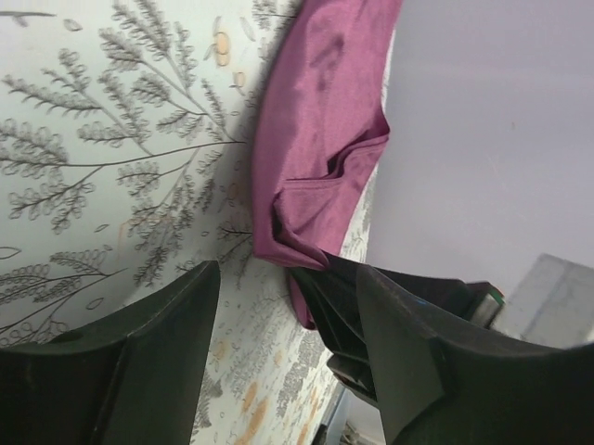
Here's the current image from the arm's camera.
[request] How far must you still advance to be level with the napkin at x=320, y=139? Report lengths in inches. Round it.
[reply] 6 in.
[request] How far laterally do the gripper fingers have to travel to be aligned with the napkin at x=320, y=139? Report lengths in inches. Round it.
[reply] 1 in right.
